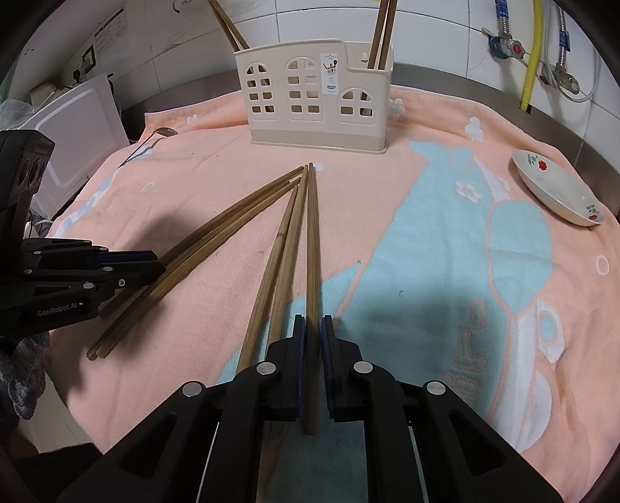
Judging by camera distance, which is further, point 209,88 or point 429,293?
point 209,88

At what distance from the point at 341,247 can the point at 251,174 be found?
0.472ft

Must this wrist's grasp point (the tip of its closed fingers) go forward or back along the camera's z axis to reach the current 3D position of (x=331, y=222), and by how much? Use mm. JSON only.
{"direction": "forward", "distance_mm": 54}

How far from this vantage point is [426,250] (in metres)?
0.16

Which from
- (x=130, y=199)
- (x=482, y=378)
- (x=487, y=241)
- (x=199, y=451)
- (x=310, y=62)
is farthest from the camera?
(x=130, y=199)

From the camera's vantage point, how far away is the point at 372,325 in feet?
0.41

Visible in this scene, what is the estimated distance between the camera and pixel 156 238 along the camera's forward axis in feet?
0.62

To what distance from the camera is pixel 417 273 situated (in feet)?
0.48

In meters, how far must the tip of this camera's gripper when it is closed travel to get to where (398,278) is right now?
0.06

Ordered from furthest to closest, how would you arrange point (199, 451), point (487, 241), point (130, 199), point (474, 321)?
point (130, 199) > point (487, 241) > point (474, 321) > point (199, 451)

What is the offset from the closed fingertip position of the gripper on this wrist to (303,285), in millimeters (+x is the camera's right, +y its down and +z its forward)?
(-4, -23, 18)

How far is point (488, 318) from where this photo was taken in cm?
11.7

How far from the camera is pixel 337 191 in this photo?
0.21 metres

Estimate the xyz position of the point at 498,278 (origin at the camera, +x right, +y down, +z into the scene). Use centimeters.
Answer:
(13.8, 1.1, 13.3)

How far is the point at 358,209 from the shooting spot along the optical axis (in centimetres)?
19.2

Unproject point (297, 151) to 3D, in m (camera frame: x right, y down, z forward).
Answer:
(-0.015, -0.140, 0.275)

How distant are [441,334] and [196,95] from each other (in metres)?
0.56

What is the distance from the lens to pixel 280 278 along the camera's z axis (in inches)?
5.90

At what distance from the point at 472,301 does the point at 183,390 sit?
0.16m

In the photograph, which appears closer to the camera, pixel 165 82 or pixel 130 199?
pixel 130 199

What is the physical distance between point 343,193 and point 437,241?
9.3 centimetres

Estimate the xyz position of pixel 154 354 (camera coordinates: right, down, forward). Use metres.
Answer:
(-0.098, 0.058, 0.119)

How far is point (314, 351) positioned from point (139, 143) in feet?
1.75

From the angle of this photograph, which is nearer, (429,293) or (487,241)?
(429,293)

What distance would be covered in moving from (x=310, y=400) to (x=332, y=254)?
9.5 cm

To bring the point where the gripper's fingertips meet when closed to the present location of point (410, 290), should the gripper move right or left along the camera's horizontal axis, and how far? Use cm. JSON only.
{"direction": "right", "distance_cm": 6.2}

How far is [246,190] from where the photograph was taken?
222 millimetres
